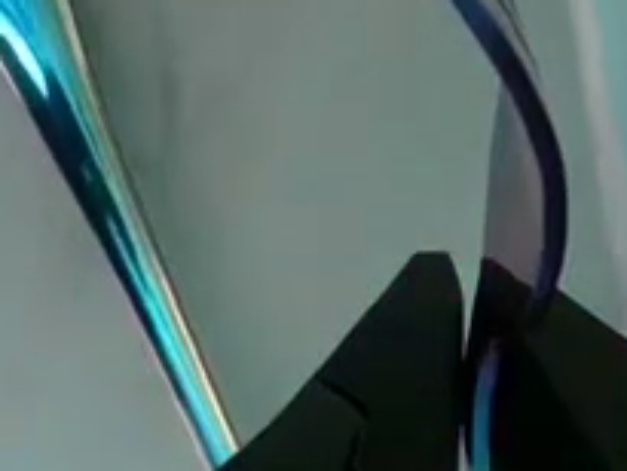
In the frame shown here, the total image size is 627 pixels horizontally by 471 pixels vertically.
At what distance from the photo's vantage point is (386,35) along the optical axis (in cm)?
14.2

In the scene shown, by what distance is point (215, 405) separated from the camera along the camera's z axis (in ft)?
0.521

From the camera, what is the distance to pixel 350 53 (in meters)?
0.143

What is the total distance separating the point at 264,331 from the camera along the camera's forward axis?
15.7 centimetres

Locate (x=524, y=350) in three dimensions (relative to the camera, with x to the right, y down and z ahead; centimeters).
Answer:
(1.7, 0.9, 8.2)

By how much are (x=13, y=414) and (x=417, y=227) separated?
0.230 feet

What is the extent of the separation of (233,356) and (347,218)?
1.11 inches

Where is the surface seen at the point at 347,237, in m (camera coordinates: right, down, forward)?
(0.005, 0.000, 0.152)

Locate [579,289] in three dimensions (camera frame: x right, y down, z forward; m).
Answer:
(0.042, 0.008, 0.154)

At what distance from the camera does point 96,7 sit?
0.142m

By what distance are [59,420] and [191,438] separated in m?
0.021

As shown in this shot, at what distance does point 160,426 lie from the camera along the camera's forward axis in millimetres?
162

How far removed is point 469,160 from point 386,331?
6.8 cm

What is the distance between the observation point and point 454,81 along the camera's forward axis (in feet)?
0.472

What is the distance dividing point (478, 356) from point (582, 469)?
0.024m

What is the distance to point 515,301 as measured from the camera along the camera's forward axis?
0.300 feet

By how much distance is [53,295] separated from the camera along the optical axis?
0.511 ft
